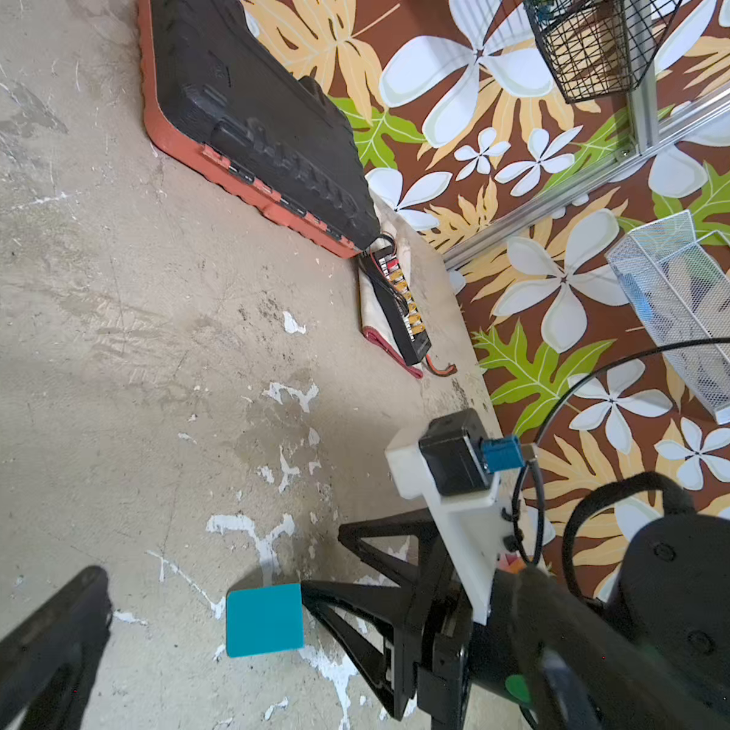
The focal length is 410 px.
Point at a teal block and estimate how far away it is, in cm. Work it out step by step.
Pixel: (263, 612)
Opposite edges: (226, 625), (302, 616)
Size in pixels = sqrt((302 - 226)^2 + (625 - 616)^2) = 77 px
Real size: about 4.1 cm
Depth = focal length * real size / size in pixels = 410 * 4.1 / 77 = 21.8 cm
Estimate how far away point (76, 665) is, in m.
0.082
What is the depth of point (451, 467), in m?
0.200
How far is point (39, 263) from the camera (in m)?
0.216
